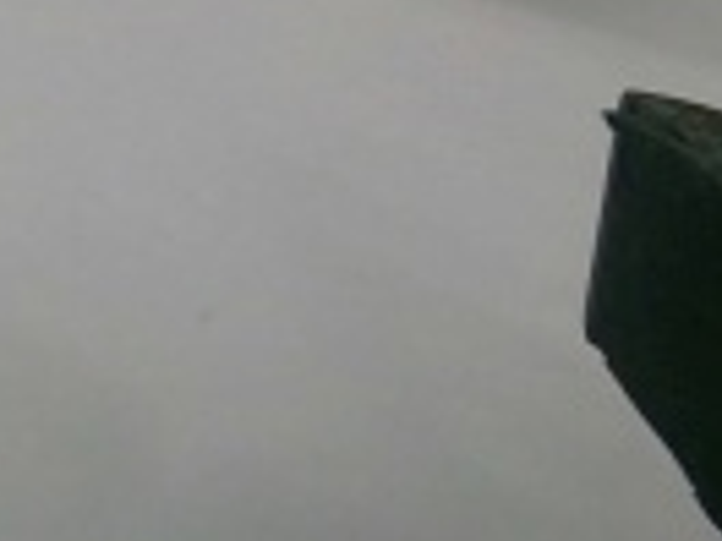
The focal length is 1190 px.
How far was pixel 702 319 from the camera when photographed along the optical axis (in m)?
0.092

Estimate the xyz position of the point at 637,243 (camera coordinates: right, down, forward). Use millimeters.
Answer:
(21, -2, 100)

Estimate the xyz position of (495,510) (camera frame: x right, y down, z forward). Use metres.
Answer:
(0.015, 0.029, 0.154)

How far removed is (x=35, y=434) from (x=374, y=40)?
0.093m

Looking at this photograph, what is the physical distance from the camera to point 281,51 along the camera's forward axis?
20.5cm

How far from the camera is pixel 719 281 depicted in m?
0.090

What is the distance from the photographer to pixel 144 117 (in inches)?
7.58

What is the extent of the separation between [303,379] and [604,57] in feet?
0.273

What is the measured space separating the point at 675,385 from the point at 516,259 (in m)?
0.083

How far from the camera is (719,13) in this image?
217 millimetres

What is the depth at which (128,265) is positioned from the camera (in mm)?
173

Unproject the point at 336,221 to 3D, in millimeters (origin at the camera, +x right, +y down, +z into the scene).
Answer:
(-4, -8, 181)

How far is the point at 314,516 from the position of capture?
151 millimetres

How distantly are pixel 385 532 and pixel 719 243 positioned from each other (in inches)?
2.87

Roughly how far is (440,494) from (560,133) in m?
0.068

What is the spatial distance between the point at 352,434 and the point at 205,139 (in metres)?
0.058

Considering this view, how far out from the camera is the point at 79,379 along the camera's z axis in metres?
0.160

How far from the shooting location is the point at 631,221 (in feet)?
0.330
